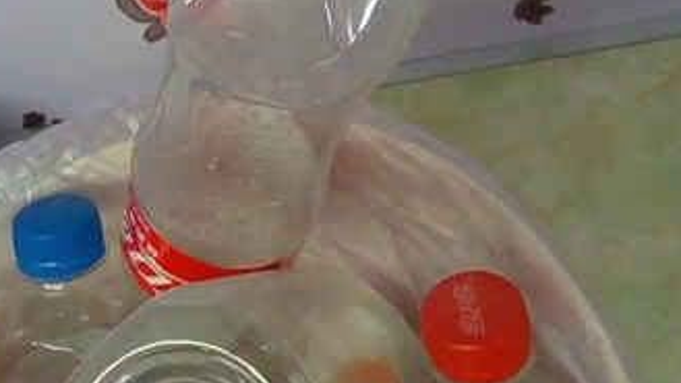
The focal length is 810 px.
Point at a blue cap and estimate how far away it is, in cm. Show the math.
Position in the image: (58, 241)
Edge pixels: (13, 247), (102, 229)
Size in the image = sqrt((102 - 13)^2 + (247 - 229)^2) = 91 px
Actual size: about 3.0 cm
Distance from the camera = focal length * actual size / size in the image = 810 * 3.0 / 91 = 26.7 cm
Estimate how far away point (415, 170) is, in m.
0.266
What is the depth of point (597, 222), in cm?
54.6
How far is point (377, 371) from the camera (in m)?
0.211
